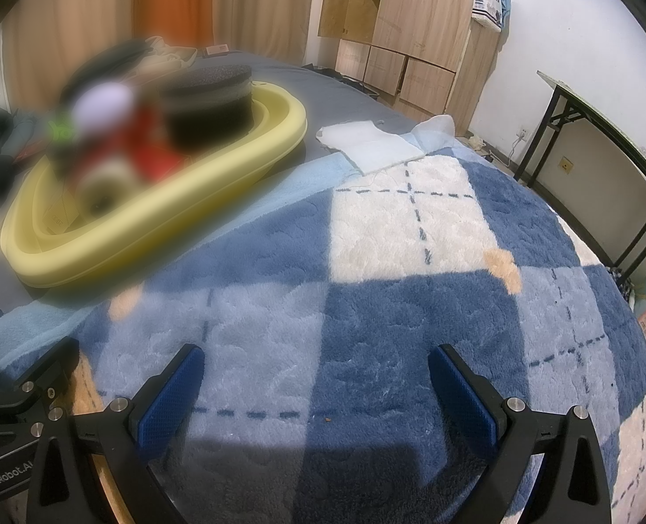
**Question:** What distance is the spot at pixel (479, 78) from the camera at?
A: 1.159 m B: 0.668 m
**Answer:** A: 1.159 m

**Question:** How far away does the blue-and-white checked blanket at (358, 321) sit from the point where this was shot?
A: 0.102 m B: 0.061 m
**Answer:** A: 0.102 m

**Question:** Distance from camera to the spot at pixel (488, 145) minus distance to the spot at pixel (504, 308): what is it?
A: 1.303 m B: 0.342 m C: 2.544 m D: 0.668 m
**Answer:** A: 1.303 m

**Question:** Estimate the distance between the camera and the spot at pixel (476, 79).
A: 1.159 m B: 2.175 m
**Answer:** A: 1.159 m

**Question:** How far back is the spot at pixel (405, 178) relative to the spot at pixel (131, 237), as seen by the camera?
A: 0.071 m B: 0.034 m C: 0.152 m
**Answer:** A: 0.071 m

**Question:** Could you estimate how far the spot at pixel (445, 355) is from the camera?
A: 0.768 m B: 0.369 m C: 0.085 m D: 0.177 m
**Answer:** C: 0.085 m

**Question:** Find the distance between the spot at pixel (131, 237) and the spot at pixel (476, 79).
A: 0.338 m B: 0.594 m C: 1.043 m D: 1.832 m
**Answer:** D: 1.832 m

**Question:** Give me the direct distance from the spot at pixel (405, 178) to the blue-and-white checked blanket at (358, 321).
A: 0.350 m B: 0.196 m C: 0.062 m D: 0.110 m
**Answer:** D: 0.110 m

